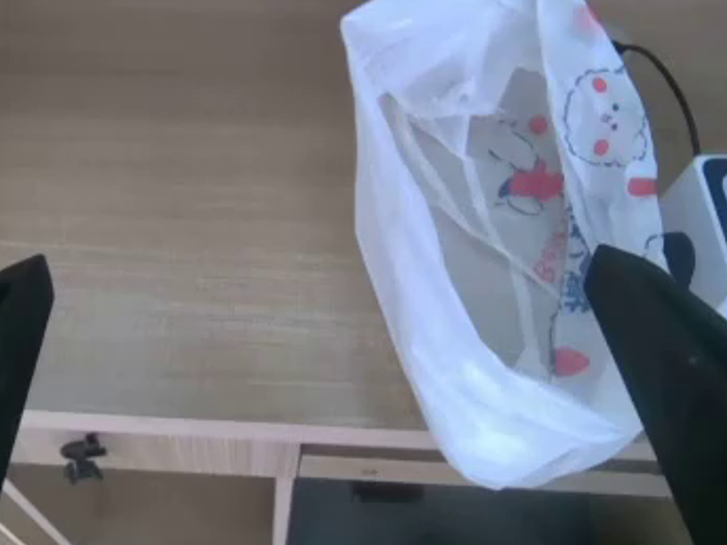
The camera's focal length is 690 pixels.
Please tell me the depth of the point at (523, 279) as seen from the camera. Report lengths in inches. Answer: Looks like 20.3 in.
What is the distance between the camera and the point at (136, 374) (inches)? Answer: The camera is 16.9 in from the point at (136, 374).
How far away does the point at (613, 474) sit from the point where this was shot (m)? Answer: About 0.541 m from the camera.
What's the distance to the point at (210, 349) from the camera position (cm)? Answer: Estimated at 44.9 cm.
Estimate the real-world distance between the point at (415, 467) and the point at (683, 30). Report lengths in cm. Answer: That's roughly 48.0 cm.
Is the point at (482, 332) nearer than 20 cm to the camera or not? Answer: no
